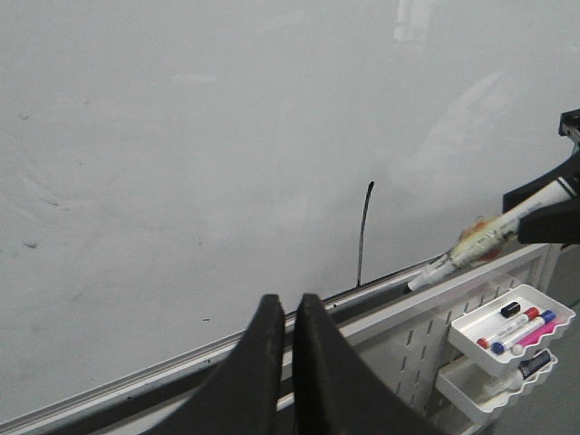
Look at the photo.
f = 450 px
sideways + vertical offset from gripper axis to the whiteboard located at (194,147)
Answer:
6.0 cm left, 0.2 cm up
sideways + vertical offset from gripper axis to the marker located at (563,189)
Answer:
17.3 cm right, 2.1 cm down
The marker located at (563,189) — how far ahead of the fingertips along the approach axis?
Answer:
about 16.6 cm
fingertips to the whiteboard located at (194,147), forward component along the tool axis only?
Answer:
about 18.8 cm
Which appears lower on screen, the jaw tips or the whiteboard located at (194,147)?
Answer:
the jaw tips
